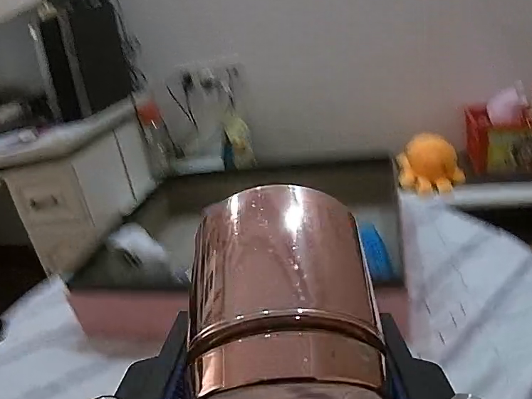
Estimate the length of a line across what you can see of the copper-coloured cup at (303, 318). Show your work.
Actual size ≈ 4.2 cm
Endpoints: (190, 313), (380, 322)
Size in the image = sqrt((380 - 190)^2 + (322 - 313)^2) = 190 px
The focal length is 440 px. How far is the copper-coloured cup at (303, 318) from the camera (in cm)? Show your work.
Distance from the camera = focal length * actual size / size in the image = 440 * 4.2 / 190 = 9.7 cm
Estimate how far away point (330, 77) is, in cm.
138.1
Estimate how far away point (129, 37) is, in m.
1.44
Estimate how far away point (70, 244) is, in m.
1.23
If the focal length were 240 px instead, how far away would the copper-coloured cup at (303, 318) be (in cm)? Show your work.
Distance from the camera = focal length * actual size / size in the image = 240 * 4.2 / 190 = 5.3 cm
